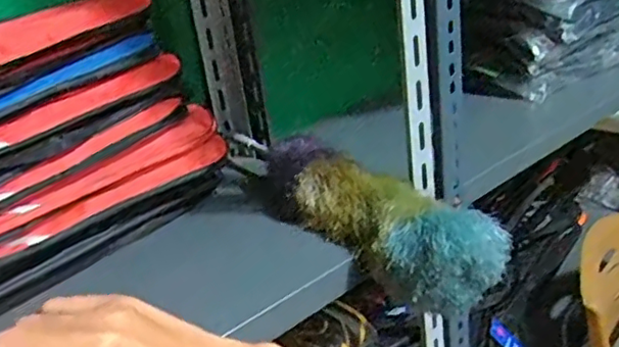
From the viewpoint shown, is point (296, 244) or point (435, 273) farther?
point (296, 244)

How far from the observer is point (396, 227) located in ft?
2.09

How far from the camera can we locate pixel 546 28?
1.06m

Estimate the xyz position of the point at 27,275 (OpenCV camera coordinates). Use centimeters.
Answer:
(-30.5, 11.0, 66.3)

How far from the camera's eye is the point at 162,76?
0.79 meters

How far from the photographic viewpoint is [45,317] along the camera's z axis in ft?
0.91

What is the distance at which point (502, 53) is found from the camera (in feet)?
3.60

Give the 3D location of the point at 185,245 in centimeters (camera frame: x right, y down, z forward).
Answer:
(-16.2, 9.4, 79.8)

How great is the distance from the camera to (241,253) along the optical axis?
0.77 m

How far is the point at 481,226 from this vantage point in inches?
23.91

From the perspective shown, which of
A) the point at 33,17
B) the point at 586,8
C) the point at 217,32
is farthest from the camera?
the point at 586,8

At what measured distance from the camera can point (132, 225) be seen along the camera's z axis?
29.90 inches

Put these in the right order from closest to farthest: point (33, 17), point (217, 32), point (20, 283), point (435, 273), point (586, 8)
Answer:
point (435, 273) < point (20, 283) < point (33, 17) < point (217, 32) < point (586, 8)

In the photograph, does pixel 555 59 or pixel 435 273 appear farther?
pixel 555 59

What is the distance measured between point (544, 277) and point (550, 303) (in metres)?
0.07

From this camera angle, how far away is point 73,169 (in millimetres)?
713

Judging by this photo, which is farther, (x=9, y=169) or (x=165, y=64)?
(x=165, y=64)

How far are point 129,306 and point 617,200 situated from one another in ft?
5.35

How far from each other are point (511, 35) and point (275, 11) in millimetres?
433

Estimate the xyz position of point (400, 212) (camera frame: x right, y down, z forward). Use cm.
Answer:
(9.7, 4.2, 64.8)

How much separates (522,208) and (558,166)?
13.9 cm

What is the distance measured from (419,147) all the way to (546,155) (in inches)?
38.36

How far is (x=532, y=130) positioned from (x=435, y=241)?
3.123 ft
